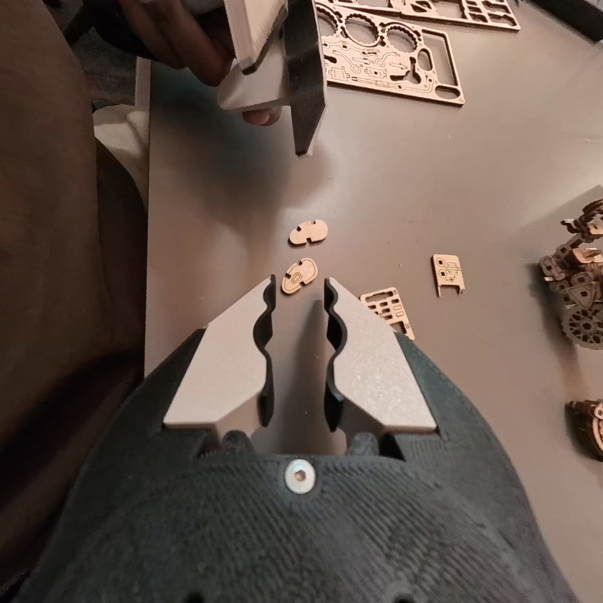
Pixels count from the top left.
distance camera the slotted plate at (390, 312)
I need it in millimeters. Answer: around 168 millimeters
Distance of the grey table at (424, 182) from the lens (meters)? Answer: around 0.209 meters
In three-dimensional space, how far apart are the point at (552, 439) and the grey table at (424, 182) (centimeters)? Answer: around 20.7 centimeters
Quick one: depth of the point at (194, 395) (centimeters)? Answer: around 7.0 centimeters
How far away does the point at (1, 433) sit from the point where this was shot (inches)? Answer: around 4.4 inches
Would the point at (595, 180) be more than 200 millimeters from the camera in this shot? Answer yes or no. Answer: yes
